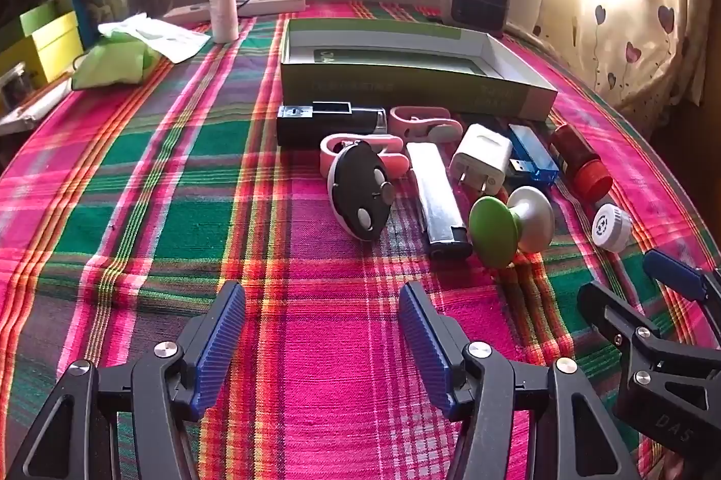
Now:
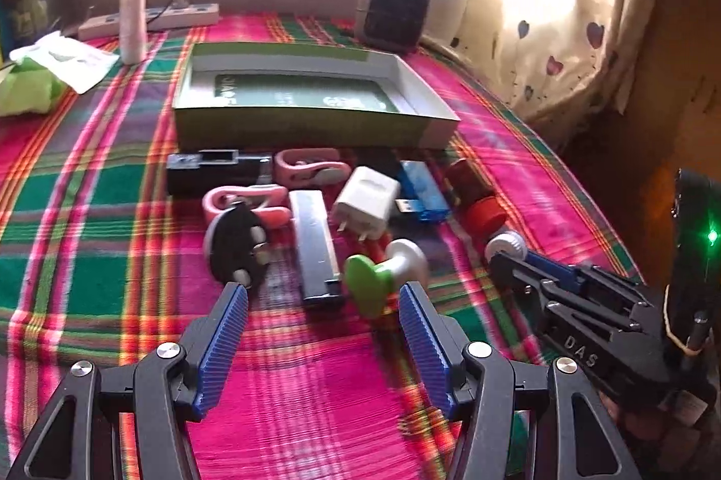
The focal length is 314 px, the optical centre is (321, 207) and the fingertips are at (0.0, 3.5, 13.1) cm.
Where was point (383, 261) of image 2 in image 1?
[509, 207]
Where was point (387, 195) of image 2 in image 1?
[503, 150]
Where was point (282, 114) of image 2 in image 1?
[389, 76]
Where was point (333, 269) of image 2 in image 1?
[457, 218]
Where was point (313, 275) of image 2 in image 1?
[437, 221]
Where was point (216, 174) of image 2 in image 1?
[331, 123]
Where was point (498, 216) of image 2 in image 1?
[605, 179]
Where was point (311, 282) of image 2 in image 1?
[436, 227]
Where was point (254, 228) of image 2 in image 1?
[376, 170]
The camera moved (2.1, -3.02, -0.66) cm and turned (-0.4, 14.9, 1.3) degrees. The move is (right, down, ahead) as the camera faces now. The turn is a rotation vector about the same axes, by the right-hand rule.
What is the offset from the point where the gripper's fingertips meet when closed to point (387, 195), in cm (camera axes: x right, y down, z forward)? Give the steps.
Match in image 1: (503, 150)
Lens distortion: too large to triangulate
Depth ~ 19.3 cm
Right of the camera = (x - centre x) * depth / focal length = (387 - 321) * 19.3 / 314 = 4.1 cm
Down from the camera = (y - centre y) * depth / focal length = (195 - 207) * 19.3 / 314 = -0.7 cm
From the fingertips = (right, down, depth) - fingertips = (4.1, -0.7, 19.3) - (0.0, 3.5, 13.1) = (4.1, -4.2, 6.2) cm
Between the fingers? no
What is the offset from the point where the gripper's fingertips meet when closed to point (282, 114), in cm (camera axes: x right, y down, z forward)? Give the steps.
Match in image 1: (389, 76)
Lens distortion: too large to triangulate
Depth ~ 21.4 cm
Right of the camera ~ -2.7 cm
Down from the camera ~ -6.6 cm
From the fingertips = (right, down, depth) - fingertips = (-2.7, -6.6, 21.4) - (0.0, 3.5, 13.1) = (-2.7, -10.1, 8.3) cm
Between the fingers? no
